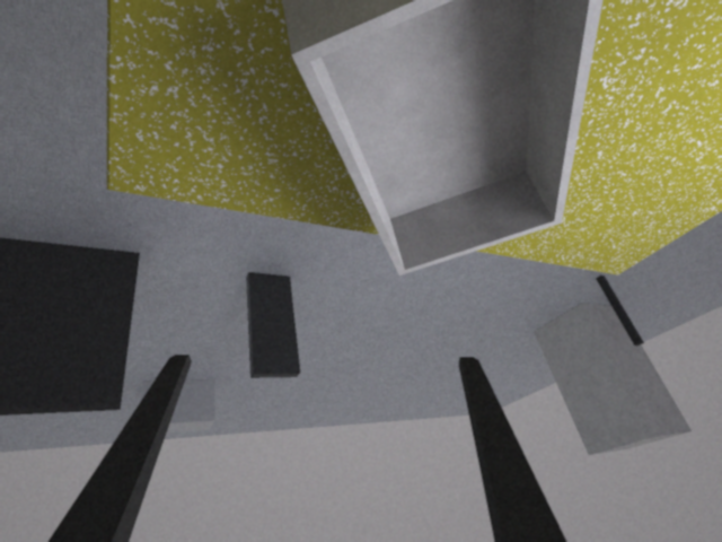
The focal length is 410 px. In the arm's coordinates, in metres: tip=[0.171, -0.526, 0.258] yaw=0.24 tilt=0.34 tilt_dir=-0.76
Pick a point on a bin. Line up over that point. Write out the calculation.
Bin: pixel (449, 112)
Going straight down, the gripper lands at: (277, 27)
Gap right in the picture ≈ 0.125 m
Gap up in the picture ≈ -0.073 m
Picture right, in the arm's axes = (cos(yaw), sin(yaw)) = (cos(0.24), sin(0.24)) = (0.971, 0.238)
Picture up, in the arm's axes = (-sin(yaw), cos(yaw)) = (-0.238, 0.971)
Move = gap right × picture right + gap up × picture up = 0.125 × (0.971, 0.238) + (-0.073) × (-0.238, 0.971) = (0.139, -0.041) m
Target = tip + move = (0.171, -0.526) + (0.139, -0.041) = (0.310, -0.567) m
Distance to move = √(0.139² + (-0.041)²) = 0.145 m
Lined up before the move (within 0.02 m)? 0.145 ≥ 0.02, so no
